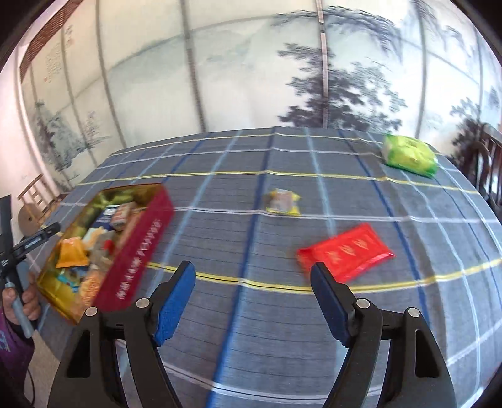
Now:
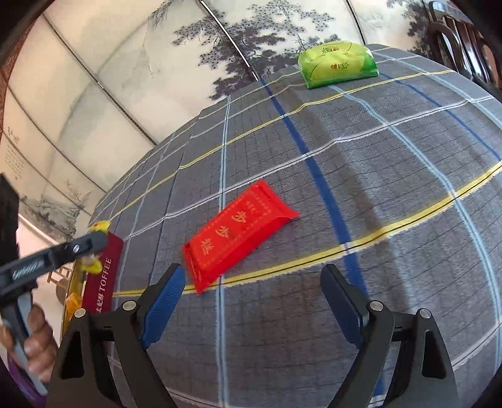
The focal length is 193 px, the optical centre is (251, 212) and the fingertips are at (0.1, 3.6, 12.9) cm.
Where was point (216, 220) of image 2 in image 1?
[338, 239]
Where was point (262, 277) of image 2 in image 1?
[375, 290]
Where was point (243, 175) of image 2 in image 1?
[346, 212]
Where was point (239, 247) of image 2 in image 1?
[364, 266]
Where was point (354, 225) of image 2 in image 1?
[421, 272]
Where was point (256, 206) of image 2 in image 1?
[372, 241]
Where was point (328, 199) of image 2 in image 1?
[408, 252]
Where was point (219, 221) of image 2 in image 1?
[341, 241]
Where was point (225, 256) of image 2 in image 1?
[352, 269]
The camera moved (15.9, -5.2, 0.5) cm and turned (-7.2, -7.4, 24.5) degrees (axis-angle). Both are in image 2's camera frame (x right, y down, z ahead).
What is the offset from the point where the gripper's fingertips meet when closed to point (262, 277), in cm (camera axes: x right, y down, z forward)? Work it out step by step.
In image 1: (375, 290)
Lens distortion: too large to triangulate
Depth by eye ≈ 14.1 cm
Right of the camera ≈ 0.9 cm
Down from the camera ≈ 4.9 cm
Offset = (right, down, depth) − fingertips = (0.9, 4.9, 14.1) − (0.1, 3.6, 12.9) = (0.8, 1.3, 1.2) cm
Would the fingertips close on that exact spot? maybe
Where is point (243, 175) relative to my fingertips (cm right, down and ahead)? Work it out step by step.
In image 1: (346, 212)
Lens distortion: too large to triangulate
Depth by eye ≈ 22.3 cm
Right of the camera = (x − centre x) × depth ÷ focal length = (243 − 251) × 22.3 ÷ 193 = -0.9 cm
Down from the camera = (y − centre y) × depth ÷ focal length = (175 − 212) × 22.3 ÷ 193 = -4.3 cm
Offset = (right, down, depth) − fingertips = (-0.9, -4.3, 22.3) − (0.1, 3.6, 12.9) = (-1.0, -7.9, 9.4) cm
Would the fingertips close on that exact spot? no
